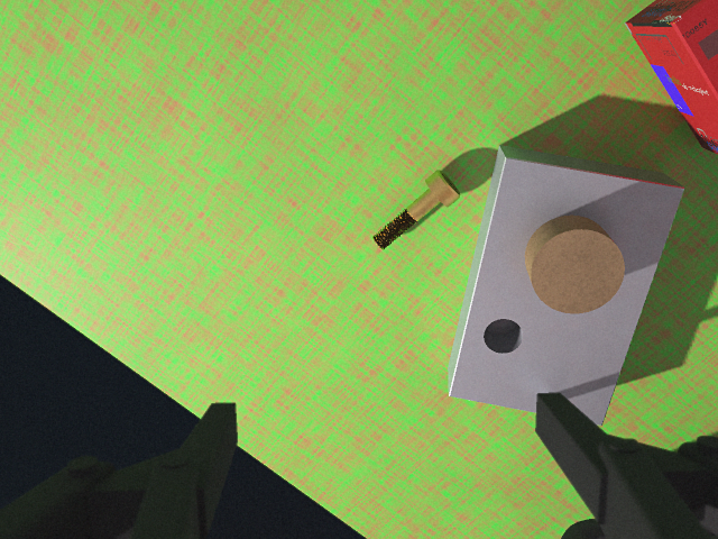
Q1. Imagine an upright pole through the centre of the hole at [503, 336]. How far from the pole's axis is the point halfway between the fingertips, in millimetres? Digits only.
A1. 60

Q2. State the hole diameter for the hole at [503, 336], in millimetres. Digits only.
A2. 16

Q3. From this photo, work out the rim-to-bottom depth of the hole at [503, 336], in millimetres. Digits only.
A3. 18

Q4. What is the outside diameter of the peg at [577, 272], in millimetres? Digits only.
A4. 34

